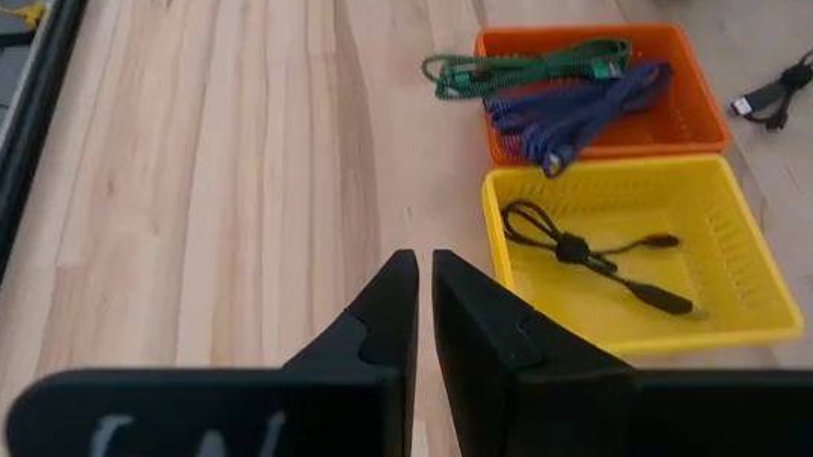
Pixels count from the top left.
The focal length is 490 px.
Question: Suppose I mirror this picture across its vertical axis. Would the orange slotted plastic bin at pixel x=678, y=127 then appear on the left or right?
Answer: Left.

Question: Sweeping your eyes across from the right edge, would the yellow basket at pixel x=622, y=199 be seen after or before the midpoint?
Answer: Before.

